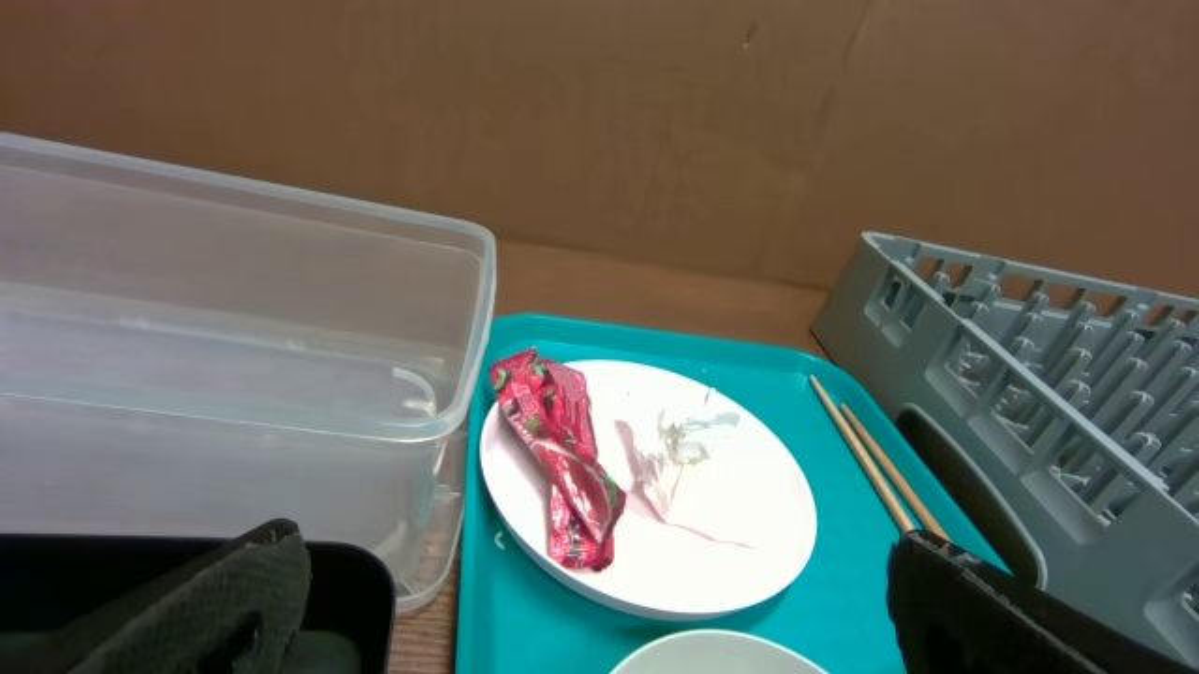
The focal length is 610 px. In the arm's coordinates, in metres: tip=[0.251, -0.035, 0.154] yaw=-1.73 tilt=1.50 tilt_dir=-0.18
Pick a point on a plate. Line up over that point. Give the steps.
Plate: pixel (746, 506)
Where the gripper would land: below the image
Offset right in the image ~ 0.122 m
Offset up in the image ~ 0.184 m
Image right, in the arm's axes = (cos(yaw), sin(yaw)) = (cos(-1.73), sin(-1.73)) = (-0.159, -0.987)
Image up, in the arm's axes = (-sin(yaw), cos(yaw)) = (0.987, -0.159)
Move = offset right * image right + offset up * image up = 0.122 * (-0.159, -0.987) + 0.184 * (0.987, -0.159) = (0.162, -0.150) m
Goal = tip + move = (0.251, -0.035) + (0.162, -0.150) = (0.413, -0.185) m
Distance to move = sqrt(0.162**2 + (-0.150)**2) = 0.221 m
Lined up already (within 0.02 m)? 0.221 >= 0.02, so no
